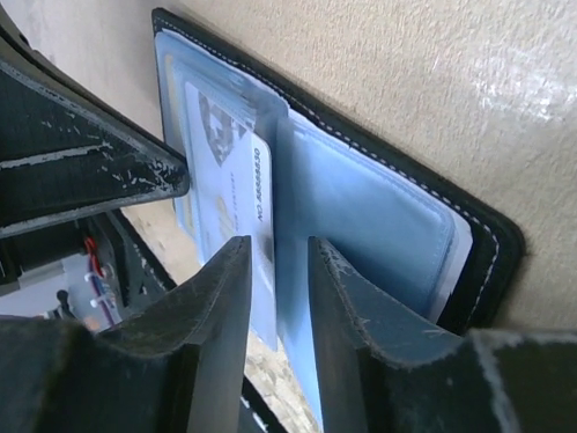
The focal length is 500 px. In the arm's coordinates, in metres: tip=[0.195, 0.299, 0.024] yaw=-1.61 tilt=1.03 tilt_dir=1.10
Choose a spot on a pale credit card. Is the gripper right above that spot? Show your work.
Pale credit card: at (258, 182)
Going straight down, the gripper lands at: (321, 234)
Gap right in the picture ≈ -0.013 m
Gap up in the picture ≈ 0.018 m
Picture right, in the arm's axes = (cos(yaw), sin(yaw)) = (cos(-1.61), sin(-1.61)) = (-0.039, -0.999)
Picture up, in the arm's axes = (-sin(yaw), cos(yaw)) = (0.999, -0.039)
Move = gap right · picture right + gap up · picture up = -0.013 · (-0.039, -0.999) + 0.018 · (0.999, -0.039) = (0.018, 0.012) m
Target = tip + move = (0.195, 0.299) + (0.018, 0.012) = (0.213, 0.311) m
Length of the move = √(0.018² + 0.012²) = 0.022 m
Lined up (within 0.02 m)? 0.022 ≥ 0.02, so no
